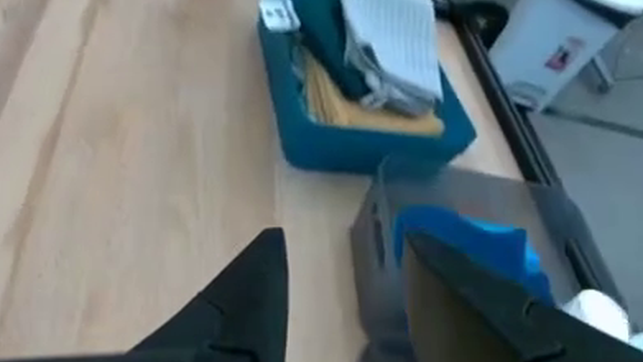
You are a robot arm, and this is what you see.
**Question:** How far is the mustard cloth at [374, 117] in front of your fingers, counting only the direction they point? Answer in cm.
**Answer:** Around 40.1 cm to go.

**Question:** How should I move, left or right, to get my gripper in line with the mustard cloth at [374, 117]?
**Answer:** That's right.

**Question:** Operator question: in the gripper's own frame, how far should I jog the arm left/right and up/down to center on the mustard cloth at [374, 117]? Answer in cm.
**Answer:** It's 5.8 cm right and 8.7 cm down.

